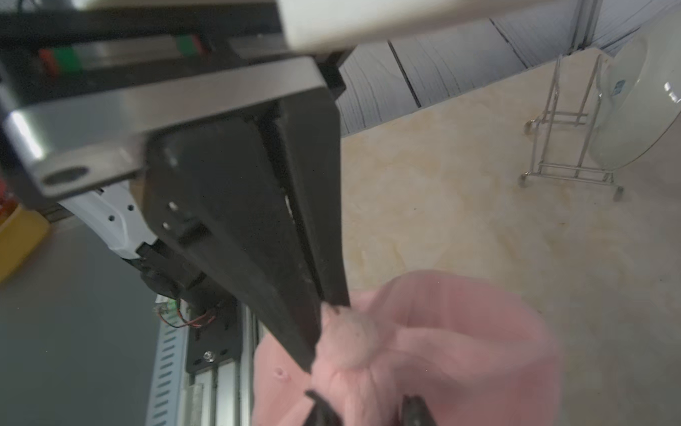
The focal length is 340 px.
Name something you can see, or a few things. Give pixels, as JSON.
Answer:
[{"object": "wire rack", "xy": [567, 173]}]

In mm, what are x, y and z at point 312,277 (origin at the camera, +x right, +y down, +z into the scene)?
(-8, 18, 102)

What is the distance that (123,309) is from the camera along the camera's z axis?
532 millimetres

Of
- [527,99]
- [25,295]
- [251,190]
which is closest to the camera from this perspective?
[251,190]

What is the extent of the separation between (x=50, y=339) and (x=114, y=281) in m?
0.104

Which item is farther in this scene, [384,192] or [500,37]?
[500,37]

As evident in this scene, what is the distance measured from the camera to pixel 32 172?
0.222 feet

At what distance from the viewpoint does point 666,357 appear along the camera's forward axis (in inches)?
11.77

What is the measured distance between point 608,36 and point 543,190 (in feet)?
1.147

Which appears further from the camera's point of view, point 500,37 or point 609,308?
point 500,37

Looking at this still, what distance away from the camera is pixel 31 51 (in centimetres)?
6.6

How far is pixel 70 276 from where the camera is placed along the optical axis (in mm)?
608

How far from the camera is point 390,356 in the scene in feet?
0.315

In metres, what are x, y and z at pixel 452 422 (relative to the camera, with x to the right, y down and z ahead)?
(0.033, 0.058, 0.098)

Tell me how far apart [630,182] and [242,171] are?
518 mm

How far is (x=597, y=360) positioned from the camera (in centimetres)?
31.6

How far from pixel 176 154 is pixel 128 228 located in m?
0.329

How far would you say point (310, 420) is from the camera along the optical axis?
0.276 ft
